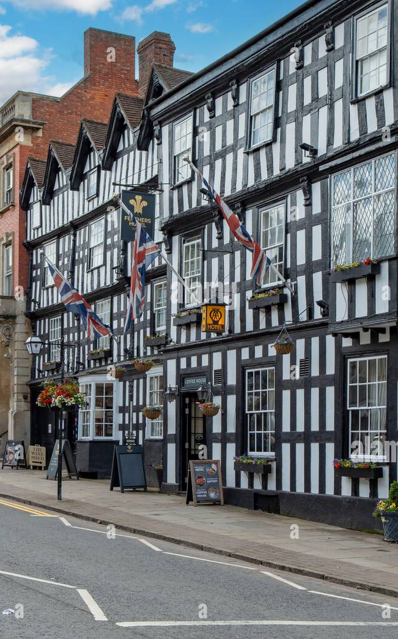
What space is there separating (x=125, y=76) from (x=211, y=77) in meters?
19.9

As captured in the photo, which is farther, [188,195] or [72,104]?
[72,104]

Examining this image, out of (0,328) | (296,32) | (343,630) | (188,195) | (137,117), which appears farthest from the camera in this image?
(0,328)

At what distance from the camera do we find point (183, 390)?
23.2 metres

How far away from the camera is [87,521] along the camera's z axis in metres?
18.3

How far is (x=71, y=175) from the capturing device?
3407 centimetres

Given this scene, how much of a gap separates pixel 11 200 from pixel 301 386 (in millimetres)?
24304

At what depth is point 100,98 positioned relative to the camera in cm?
4077

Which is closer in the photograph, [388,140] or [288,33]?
[388,140]

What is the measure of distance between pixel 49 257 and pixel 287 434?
1955 cm

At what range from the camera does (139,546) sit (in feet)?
48.2

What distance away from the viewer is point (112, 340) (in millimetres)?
30591

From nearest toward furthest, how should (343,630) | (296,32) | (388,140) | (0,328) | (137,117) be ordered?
1. (343,630)
2. (388,140)
3. (296,32)
4. (137,117)
5. (0,328)

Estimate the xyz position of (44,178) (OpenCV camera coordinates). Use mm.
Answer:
(-6000, -5500, 36265)

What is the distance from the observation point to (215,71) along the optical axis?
2234 cm

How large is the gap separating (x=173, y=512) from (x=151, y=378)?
797cm

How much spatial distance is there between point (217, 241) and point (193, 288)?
1.51 meters

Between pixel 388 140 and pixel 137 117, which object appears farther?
pixel 137 117

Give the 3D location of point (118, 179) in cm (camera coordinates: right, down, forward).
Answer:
(-260, -455, 3025)

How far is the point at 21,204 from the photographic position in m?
39.0

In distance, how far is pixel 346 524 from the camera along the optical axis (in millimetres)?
17132

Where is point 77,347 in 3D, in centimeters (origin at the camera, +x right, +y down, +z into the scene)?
(-436, 101, 3352)

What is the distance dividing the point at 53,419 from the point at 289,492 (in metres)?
18.4
